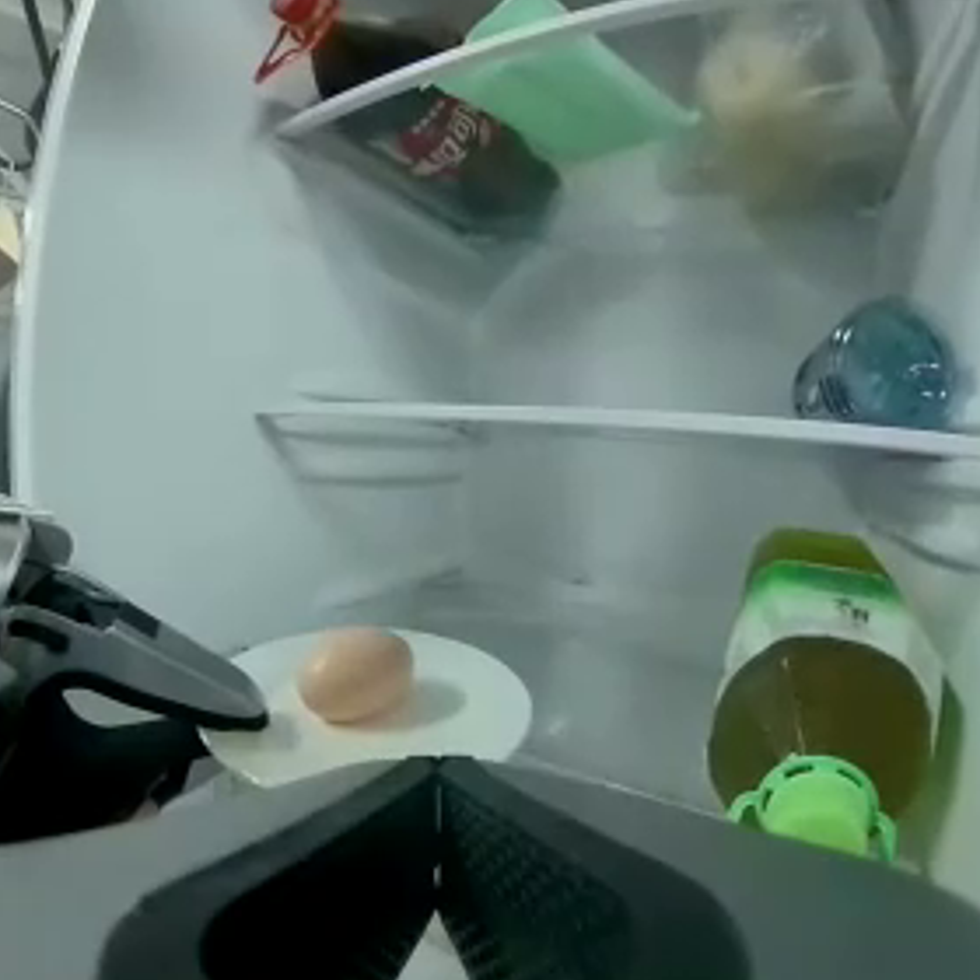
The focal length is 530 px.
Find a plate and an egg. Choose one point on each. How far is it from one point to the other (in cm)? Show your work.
Plate: at (456, 698), depth ≈ 23.7 cm
Egg: at (355, 670), depth ≈ 22.2 cm
Difference across the image ≈ 4.8 cm
Depth difference = 23.7 − 22.2 = 1.5 cm
Distance = √(difference across the image² + depth difference²) = √(4.8² + 1.5²) = 5.0 cm
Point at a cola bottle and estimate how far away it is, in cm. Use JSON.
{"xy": [404, 117], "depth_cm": 31.1}
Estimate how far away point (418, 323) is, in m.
0.489
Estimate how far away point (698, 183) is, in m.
0.418
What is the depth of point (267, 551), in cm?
37.6
